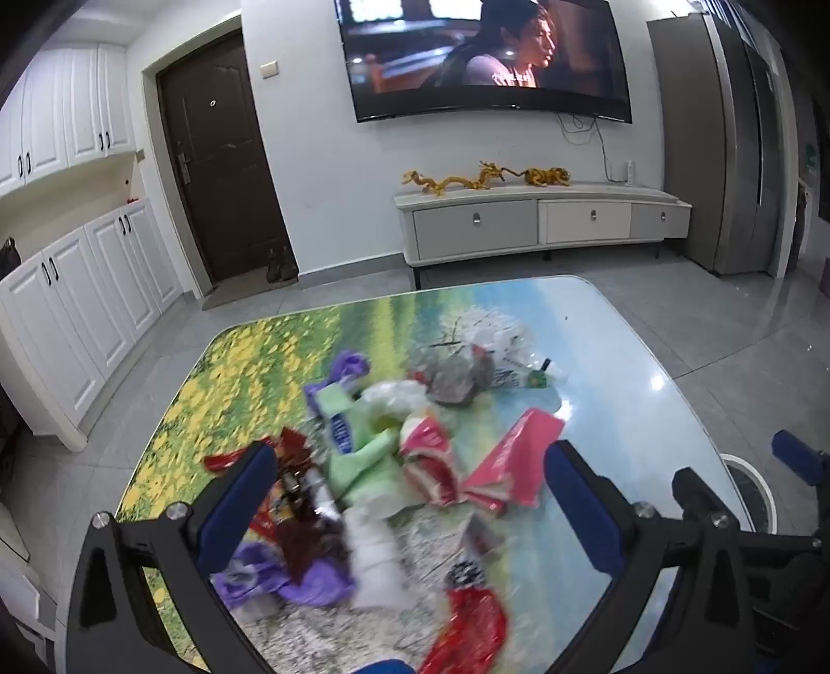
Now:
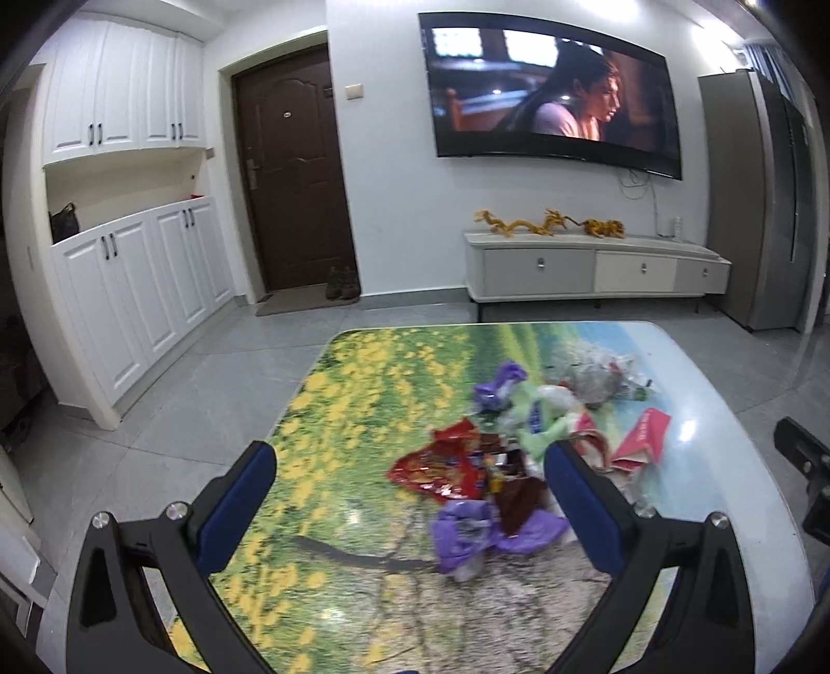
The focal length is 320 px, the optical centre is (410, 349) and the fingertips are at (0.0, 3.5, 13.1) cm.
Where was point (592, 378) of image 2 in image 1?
[453, 366]
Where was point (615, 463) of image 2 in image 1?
[466, 494]
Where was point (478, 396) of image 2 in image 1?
[310, 399]
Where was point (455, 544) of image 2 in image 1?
[224, 586]
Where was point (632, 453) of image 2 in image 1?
[486, 485]
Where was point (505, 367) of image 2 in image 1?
[341, 360]
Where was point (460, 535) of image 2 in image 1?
[228, 577]
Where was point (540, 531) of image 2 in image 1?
[320, 586]
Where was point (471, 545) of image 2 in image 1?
[241, 589]
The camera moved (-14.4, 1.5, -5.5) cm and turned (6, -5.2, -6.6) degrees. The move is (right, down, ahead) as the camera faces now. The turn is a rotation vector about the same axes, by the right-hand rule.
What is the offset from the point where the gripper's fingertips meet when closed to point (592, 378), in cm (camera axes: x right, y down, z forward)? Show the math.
Match in image 1: (453, 366)
Lens distortion: too large to triangulate
Depth ~ 30.4 cm
Right of the camera ~ 19.6 cm
Down from the camera ~ 3.1 cm
Offset = (right, down, depth) - fingertips = (19.6, 3.1, 30.4) - (0.0, 3.5, 13.1) = (19.6, -0.4, 17.3) cm
Between the fingers? no
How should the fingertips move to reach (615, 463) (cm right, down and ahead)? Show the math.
Match in image 1: (466, 494)
Lens distortion: too large to triangulate
Depth ~ 23.2 cm
Right of the camera ~ 18.5 cm
Down from the camera ~ 10.3 cm
Offset = (right, down, depth) - fingertips = (18.5, 10.3, 23.2) - (0.0, 3.5, 13.1) = (18.5, 6.8, 10.1) cm
Between the fingers? no
